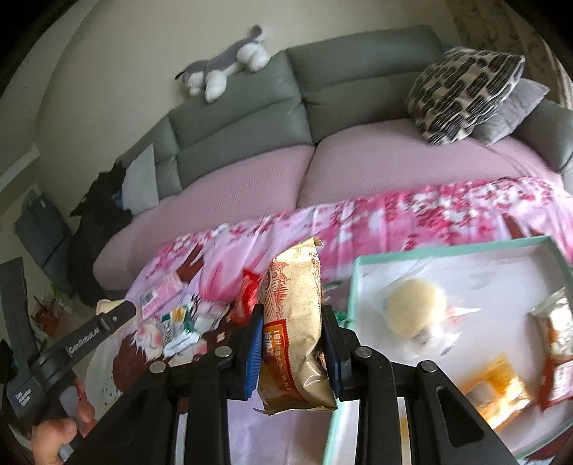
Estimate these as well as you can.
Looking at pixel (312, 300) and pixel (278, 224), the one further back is pixel (278, 224).
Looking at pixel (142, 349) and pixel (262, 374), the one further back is pixel (142, 349).
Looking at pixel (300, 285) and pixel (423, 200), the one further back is pixel (423, 200).
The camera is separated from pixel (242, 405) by seven inches.
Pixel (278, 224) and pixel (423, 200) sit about ten inches from each other.
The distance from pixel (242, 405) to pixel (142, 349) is nine inches.
